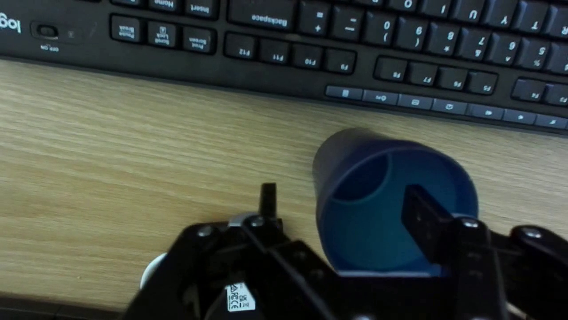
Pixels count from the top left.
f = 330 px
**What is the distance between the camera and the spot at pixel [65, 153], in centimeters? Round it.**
about 21 centimeters

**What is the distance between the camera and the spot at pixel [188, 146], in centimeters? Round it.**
about 22 centimeters

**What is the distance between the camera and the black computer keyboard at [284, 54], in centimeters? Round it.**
about 18 centimeters

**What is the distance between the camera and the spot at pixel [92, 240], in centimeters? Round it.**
about 24 centimeters

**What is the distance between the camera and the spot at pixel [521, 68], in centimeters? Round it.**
about 20 centimeters

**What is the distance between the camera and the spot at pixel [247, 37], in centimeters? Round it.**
about 18 centimeters

